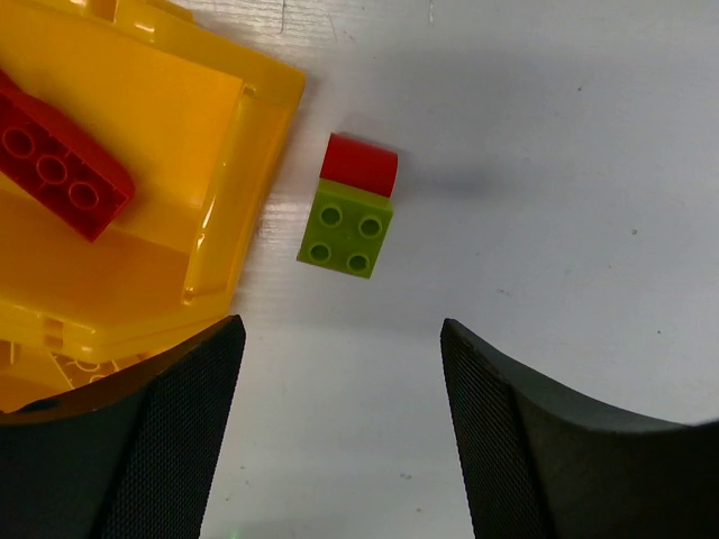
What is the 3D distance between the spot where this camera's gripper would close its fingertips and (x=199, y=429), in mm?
56

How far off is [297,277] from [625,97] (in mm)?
188

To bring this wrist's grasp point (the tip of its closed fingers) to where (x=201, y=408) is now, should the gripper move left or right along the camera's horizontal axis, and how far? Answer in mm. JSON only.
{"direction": "left", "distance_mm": 34}

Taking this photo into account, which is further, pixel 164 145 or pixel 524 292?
pixel 524 292

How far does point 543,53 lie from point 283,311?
18.7 centimetres

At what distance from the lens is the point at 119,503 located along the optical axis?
76mm

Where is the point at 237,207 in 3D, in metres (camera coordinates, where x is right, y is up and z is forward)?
(-0.052, 0.028, 0.188)

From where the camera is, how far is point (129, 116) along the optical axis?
0.204 metres

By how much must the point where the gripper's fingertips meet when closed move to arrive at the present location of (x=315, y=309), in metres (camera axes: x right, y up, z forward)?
(-0.019, -0.004, 0.108)

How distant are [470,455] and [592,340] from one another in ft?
0.643

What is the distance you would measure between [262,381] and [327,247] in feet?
0.459

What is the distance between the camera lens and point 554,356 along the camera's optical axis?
0.276 metres

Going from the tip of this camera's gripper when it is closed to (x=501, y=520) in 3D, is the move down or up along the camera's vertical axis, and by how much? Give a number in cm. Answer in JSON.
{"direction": "down", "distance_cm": 3.2}

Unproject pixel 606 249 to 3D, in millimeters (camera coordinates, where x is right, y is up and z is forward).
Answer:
(139, 13, 244)

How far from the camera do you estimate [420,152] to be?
8.59 inches

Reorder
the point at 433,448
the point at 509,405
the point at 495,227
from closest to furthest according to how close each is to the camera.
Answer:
1. the point at 509,405
2. the point at 495,227
3. the point at 433,448

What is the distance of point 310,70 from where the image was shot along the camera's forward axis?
20.1 centimetres

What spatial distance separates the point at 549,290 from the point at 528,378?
7.04 inches

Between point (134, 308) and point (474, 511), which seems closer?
point (474, 511)

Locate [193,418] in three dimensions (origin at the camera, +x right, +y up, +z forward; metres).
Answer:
(-0.040, -0.036, 0.107)

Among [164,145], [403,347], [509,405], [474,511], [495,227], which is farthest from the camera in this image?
[403,347]

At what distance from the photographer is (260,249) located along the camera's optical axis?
240 millimetres

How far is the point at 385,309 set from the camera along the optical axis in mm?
258

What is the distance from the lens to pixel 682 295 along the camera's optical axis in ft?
0.846

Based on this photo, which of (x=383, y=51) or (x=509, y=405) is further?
(x=383, y=51)

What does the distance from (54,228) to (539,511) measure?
22.8cm

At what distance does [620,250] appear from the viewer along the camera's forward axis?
0.244 metres
